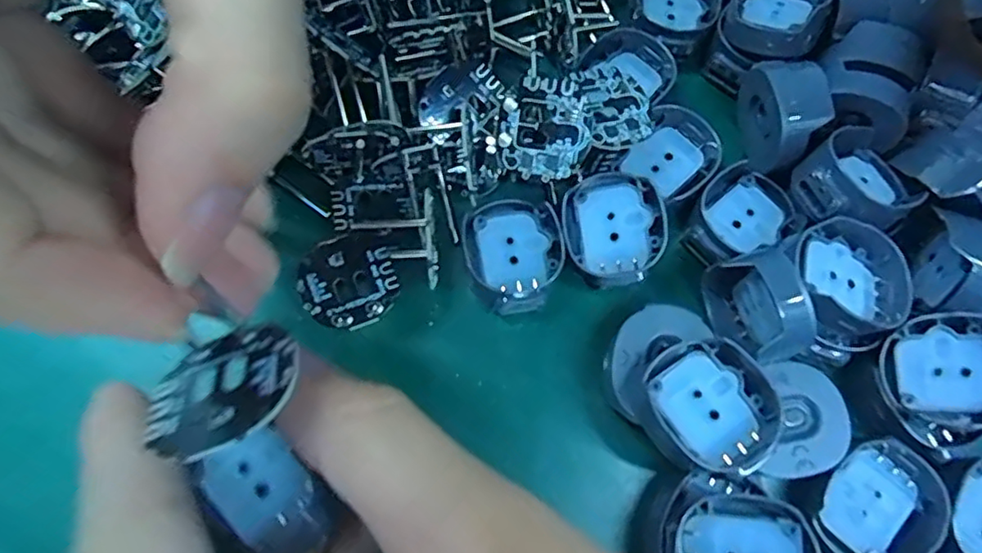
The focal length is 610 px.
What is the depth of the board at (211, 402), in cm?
9.2
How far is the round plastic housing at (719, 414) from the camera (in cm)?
13.1
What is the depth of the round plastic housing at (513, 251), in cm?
15.4
